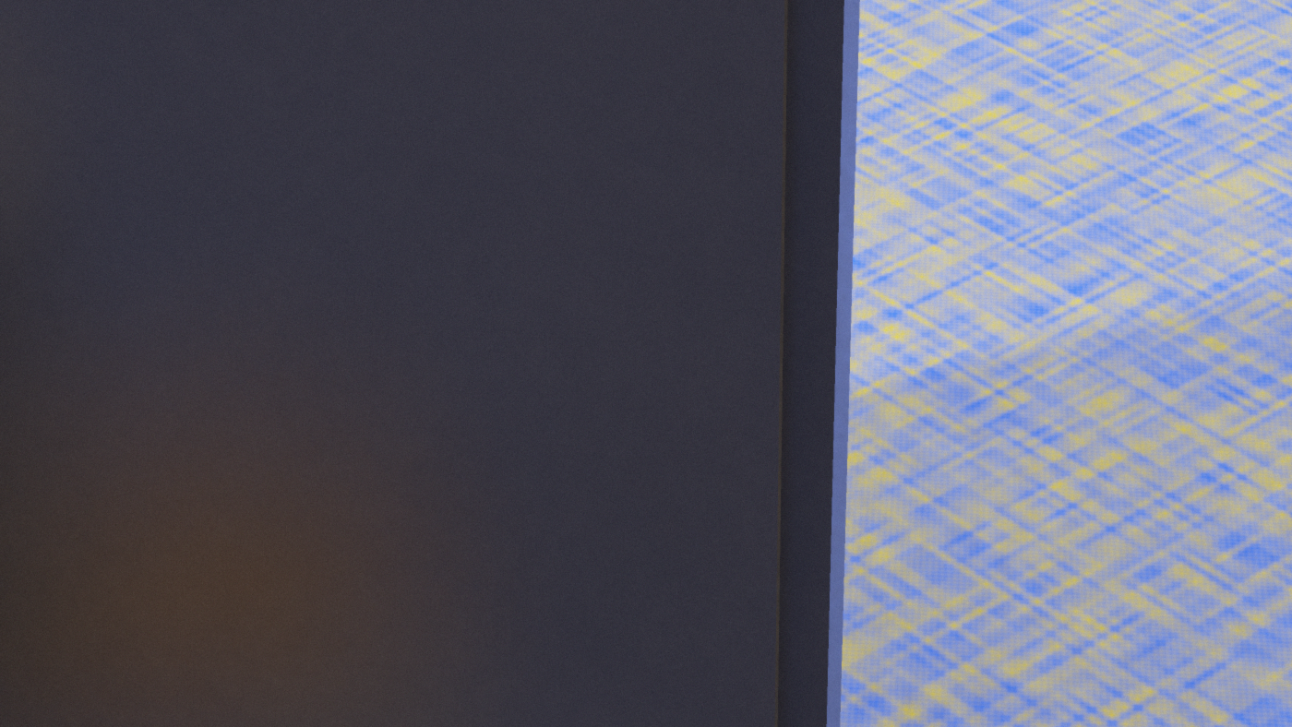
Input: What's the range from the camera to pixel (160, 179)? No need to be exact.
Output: ~458 mm
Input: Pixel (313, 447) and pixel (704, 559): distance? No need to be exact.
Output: ~58 mm
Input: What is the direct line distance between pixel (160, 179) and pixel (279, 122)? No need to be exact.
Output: ~19 mm
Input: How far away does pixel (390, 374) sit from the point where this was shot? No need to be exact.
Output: ~474 mm
